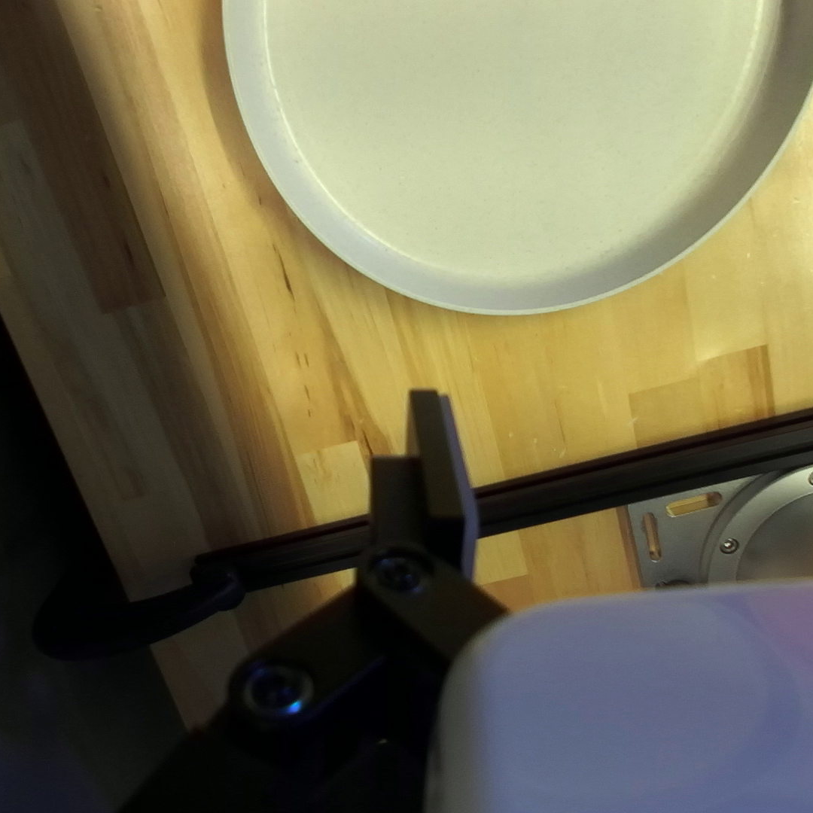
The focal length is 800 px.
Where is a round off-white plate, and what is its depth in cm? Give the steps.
Location: (513, 145)
Opposite edges: (260, 156), (775, 156)
Span in pixels = 775 - 260 = 515 px
Physical span ≈ 22.4 cm
Depth = focal length * physical span / span in pixels = 800 * 22.4 / 515 = 34.8 cm
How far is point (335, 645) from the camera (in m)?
0.099
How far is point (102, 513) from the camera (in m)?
0.440
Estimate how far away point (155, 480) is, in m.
0.432
